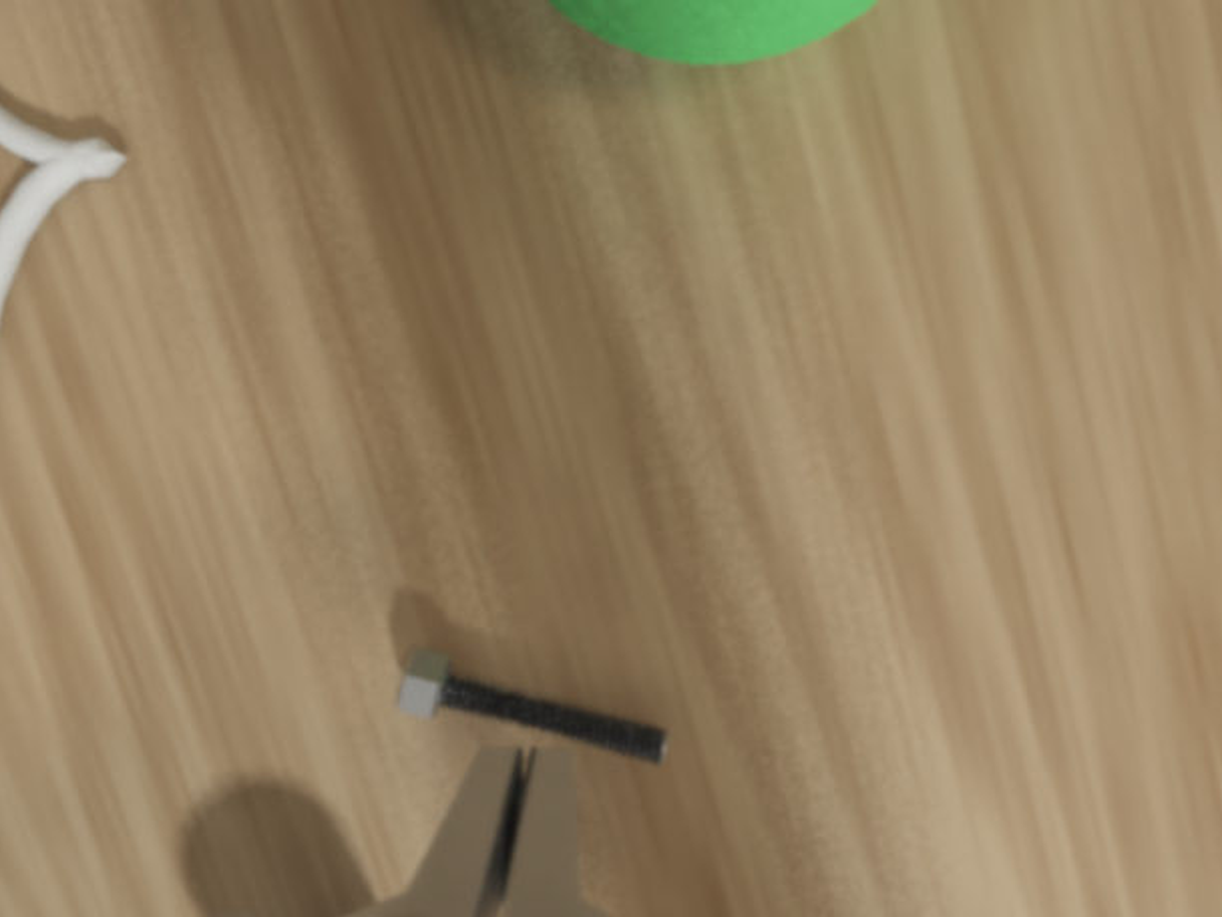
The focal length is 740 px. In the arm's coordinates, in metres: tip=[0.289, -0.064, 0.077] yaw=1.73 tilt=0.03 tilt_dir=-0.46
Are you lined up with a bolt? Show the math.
Bolt: at (463, 692)
Where the gripper would land: (555, 667)
Offset right in the picture ≈ -0.019 m
Offset up in the picture ≈ -0.003 m
Picture right, in the arm's axes = (cos(yaw), sin(yaw)) = (cos(1.73), sin(1.73)) = (-0.159, 0.987)
Picture up, in the arm's axes = (-sin(yaw), cos(yaw)) = (-0.987, -0.159)
Move = offset right × picture right + offset up × picture up = -0.019 × (-0.159, 0.987) + (-0.003) × (-0.987, -0.159) = (0.006, -0.018) m
New position = tip + move = (0.289, -0.064) + (0.006, -0.018) = (0.295, -0.082) m
Distance to move = √(0.006² + (-0.018)²) = 0.019 m
Lined up (within 0.02 m)? 0.019 < 0.02, so yes
